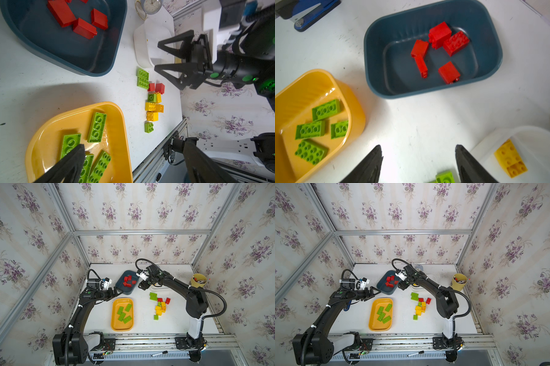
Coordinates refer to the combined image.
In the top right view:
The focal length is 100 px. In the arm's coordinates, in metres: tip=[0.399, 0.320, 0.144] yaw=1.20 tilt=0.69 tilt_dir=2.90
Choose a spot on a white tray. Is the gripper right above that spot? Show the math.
White tray: pixel (539, 140)
Where the gripper would land: (423, 130)
Gap right in the picture: about 0.191 m
Gap up in the picture: about -0.011 m
Picture right, in the arm's axes = (cos(yaw), sin(yaw)) = (cos(1.20), sin(1.20)) = (0.362, 0.932)
Picture up, in the arm's axes = (-sin(yaw), cos(yaw)) = (-0.932, 0.362)
Move = gap right * picture right + gap up * picture up = 0.191 * (0.362, 0.932) + (-0.011) * (-0.932, 0.362) = (0.079, 0.174) m
New position = tip + move = (0.399, 0.320) + (0.079, 0.174) = (0.478, 0.494) m
Length of the move = sqrt(0.079^2 + 0.174^2) = 0.191 m
Lined up (within 0.02 m)? 0.191 >= 0.02, so no
